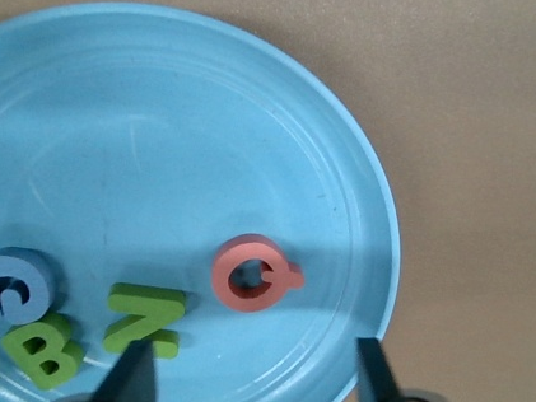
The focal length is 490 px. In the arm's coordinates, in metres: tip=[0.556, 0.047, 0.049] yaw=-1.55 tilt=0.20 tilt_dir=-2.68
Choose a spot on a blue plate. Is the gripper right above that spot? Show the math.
Blue plate: pixel (112, 139)
Spot straight below the gripper: (250, 294)
Offset right in the image: about -0.051 m
Offset up in the image: about 0.066 m
Image right, in the arm's axes = (cos(yaw), sin(yaw)) = (cos(-1.55), sin(-1.55)) = (0.021, -1.000)
Image up, in the arm's axes = (-sin(yaw), cos(yaw)) = (1.000, 0.021)
Move = offset right * image right + offset up * image up = -0.051 * (0.021, -1.000) + 0.066 * (1.000, 0.021) = (0.065, 0.052) m
New position = tip + move = (0.556, 0.047) + (0.065, 0.052) = (0.621, 0.099) m
Distance to move = sqrt(0.065^2 + 0.052^2) = 0.083 m
Lined up (within 0.02 m)? 0.083 >= 0.02, so no
